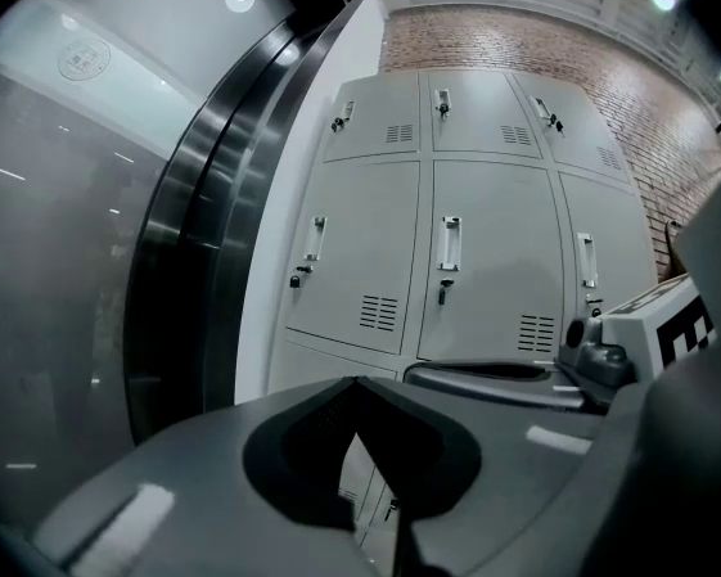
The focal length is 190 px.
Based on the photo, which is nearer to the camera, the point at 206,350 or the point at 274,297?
the point at 206,350

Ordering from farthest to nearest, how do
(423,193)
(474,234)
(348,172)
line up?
(348,172), (423,193), (474,234)

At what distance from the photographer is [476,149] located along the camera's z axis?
0.34 metres

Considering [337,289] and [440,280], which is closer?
[440,280]

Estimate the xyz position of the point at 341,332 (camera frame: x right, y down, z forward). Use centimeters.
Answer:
(-3.8, 8.7, 37.9)

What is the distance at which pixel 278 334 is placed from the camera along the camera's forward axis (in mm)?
425

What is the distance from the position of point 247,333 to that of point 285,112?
538 millimetres

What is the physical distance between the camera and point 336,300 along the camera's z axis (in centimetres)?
39.3

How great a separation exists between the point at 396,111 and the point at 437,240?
16.23 inches

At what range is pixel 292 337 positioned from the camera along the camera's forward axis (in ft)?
1.35

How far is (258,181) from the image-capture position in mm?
341

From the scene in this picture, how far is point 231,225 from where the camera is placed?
303 mm

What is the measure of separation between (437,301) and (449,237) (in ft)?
0.40

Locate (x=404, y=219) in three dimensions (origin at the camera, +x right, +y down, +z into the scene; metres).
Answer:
(0.088, -0.139, 0.373)

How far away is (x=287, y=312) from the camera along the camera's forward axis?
42.7cm

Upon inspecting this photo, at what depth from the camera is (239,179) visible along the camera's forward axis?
0.999 feet

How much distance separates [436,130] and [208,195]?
55.2 cm

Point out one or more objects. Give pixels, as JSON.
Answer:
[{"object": "brick wall", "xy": [504, 45]}]
